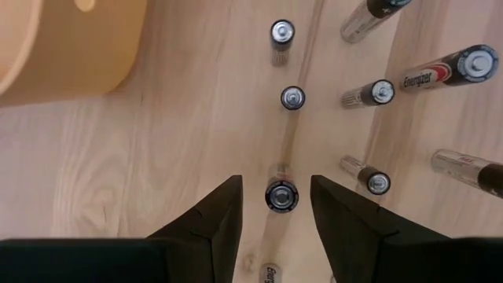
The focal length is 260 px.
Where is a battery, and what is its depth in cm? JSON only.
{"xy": [467, 67], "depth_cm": 9.4}
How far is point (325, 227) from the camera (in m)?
0.089
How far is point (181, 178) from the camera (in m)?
0.157
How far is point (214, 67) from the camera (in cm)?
14.8
